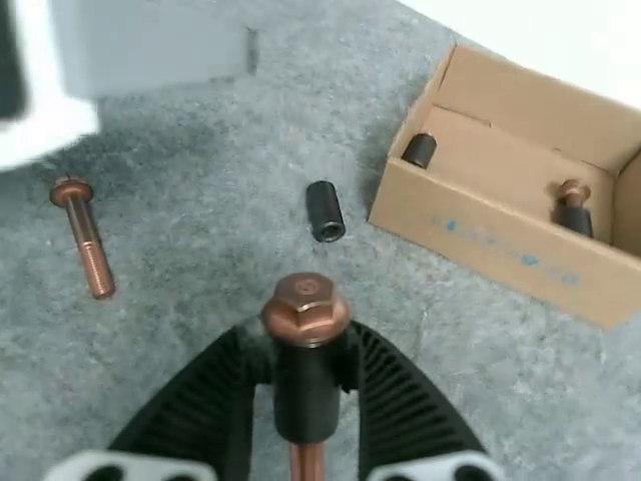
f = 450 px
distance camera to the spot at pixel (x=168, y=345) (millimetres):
209
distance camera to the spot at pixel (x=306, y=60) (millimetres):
387
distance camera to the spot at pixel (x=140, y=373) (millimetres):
199
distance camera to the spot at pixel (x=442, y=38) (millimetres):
452
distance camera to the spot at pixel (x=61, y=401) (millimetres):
186
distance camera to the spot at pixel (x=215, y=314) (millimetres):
223
